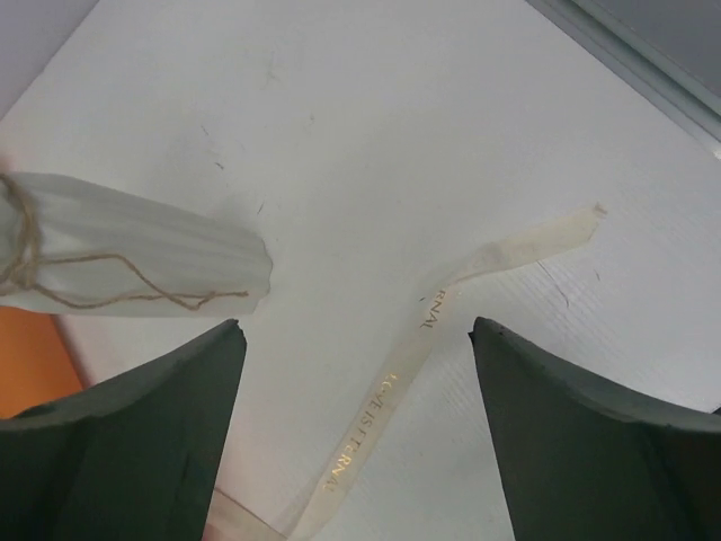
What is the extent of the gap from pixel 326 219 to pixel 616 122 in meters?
0.238

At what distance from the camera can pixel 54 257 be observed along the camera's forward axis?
0.694 ft

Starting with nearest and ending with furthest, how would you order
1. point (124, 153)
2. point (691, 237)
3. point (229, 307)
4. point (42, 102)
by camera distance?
1. point (691, 237)
2. point (229, 307)
3. point (124, 153)
4. point (42, 102)

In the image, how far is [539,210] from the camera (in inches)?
13.04

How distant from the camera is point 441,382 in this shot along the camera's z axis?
1.118ft

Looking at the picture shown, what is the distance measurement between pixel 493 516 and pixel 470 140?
0.288 meters

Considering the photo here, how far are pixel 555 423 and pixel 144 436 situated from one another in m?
0.080

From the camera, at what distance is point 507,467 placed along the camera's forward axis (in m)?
0.117

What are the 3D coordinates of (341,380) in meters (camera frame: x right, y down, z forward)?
(-0.017, 0.087, 0.368)

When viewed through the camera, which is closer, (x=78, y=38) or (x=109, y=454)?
(x=109, y=454)

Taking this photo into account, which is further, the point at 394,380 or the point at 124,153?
the point at 124,153

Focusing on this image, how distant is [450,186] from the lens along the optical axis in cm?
35.5

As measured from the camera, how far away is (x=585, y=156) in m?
0.325

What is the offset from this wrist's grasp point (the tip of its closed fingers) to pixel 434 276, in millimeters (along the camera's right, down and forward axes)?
(59, -17, 202)

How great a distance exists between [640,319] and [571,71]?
7.57 inches

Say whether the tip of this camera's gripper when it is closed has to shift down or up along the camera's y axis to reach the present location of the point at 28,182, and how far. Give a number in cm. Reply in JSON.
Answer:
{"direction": "up", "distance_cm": 6.5}

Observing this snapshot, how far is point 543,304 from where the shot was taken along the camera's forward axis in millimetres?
324

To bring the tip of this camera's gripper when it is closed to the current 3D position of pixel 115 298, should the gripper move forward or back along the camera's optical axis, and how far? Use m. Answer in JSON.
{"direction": "forward", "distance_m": 0.099}

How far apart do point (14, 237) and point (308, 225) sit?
8.88 inches

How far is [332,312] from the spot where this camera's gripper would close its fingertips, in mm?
229

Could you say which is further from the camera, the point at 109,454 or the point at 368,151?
the point at 368,151

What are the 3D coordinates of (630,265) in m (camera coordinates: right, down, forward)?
(0.190, -0.008, 0.309)

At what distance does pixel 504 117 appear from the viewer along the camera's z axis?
13.64 inches

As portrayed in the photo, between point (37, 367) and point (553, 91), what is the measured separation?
52.6cm

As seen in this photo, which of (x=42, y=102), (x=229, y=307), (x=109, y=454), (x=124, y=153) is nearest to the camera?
(x=109, y=454)

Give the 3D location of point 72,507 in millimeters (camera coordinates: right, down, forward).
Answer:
(-43, 34, 64)

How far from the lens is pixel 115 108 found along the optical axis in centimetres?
48.4
